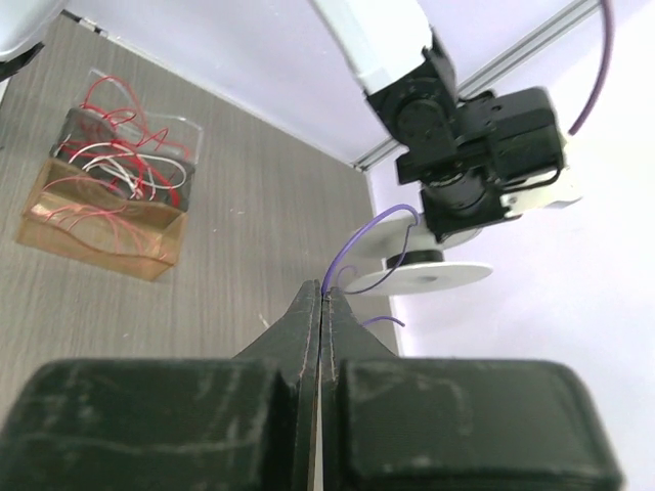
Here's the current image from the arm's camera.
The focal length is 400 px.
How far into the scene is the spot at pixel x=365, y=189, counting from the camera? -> 98.4 centimeters, roughly.
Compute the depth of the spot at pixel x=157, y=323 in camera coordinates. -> About 49.9 centimeters.
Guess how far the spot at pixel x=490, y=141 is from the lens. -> The spot at pixel x=490, y=141 sits about 32.0 centimeters away.
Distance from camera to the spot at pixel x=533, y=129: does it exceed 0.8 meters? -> no
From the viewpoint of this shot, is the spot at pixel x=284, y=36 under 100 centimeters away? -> yes
